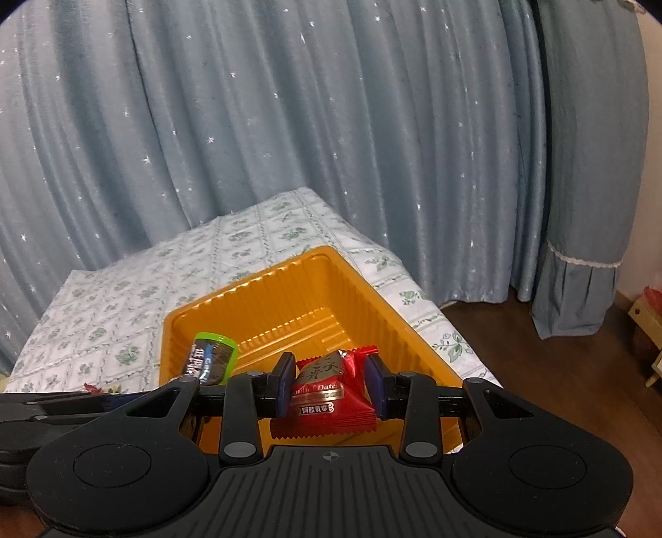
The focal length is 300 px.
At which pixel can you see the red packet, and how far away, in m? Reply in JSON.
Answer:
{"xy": [326, 392], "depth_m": 0.122}

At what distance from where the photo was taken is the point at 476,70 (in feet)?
2.532

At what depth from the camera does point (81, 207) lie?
66.7 cm

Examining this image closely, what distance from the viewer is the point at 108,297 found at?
0.564 metres

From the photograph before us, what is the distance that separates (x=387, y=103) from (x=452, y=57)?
35.6 centimetres

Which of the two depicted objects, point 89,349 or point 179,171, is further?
point 179,171

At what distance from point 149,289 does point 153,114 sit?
0.455 meters

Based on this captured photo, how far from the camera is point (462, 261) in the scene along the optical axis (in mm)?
1236

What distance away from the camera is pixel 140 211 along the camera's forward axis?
0.714 metres

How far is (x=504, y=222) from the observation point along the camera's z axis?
107.2 centimetres

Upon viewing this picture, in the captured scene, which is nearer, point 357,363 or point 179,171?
point 357,363

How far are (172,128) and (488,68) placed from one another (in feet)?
3.282

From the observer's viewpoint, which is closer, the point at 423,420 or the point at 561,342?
the point at 423,420

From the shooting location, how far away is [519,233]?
112.1cm

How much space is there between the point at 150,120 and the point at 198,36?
0.265 m

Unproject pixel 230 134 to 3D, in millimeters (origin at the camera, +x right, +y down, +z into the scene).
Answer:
(-267, -409, 732)

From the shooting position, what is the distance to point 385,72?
0.682 meters

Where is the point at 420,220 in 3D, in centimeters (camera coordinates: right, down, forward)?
(28.5, -20.7, 92.6)
